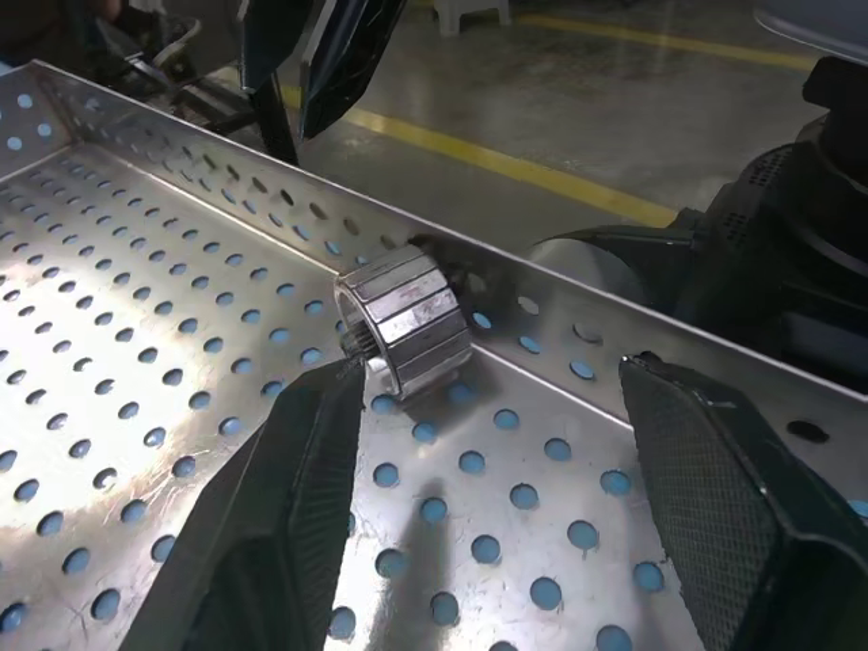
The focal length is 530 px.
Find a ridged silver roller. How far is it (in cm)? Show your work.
Location: (404, 322)
Endpoints: (370, 263), (430, 384)
Apparent size = sqrt((430 - 370)^2 + (384 - 263)^2) = 135 px
Actual size: about 3.6 cm
Depth = focal length * actual size / apparent size = 530 * 3.6 / 135 = 14.1 cm
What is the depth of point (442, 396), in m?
0.151
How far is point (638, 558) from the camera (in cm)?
11.5
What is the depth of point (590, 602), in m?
0.110
